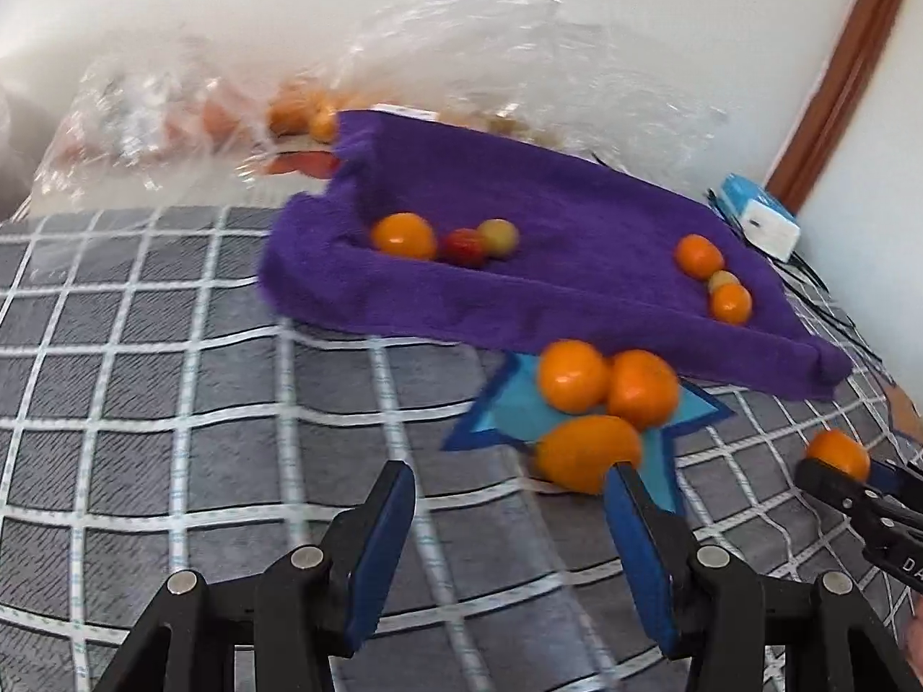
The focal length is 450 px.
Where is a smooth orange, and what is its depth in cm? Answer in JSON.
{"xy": [571, 369], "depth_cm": 18.6}
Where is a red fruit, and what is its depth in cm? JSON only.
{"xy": [462, 246], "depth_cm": 23.0}
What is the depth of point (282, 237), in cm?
16.4
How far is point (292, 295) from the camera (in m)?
0.17
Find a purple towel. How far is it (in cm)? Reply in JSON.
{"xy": [590, 272], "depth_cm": 28.3}
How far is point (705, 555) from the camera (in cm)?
7.3
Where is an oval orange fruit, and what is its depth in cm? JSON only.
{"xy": [579, 451], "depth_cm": 15.9}
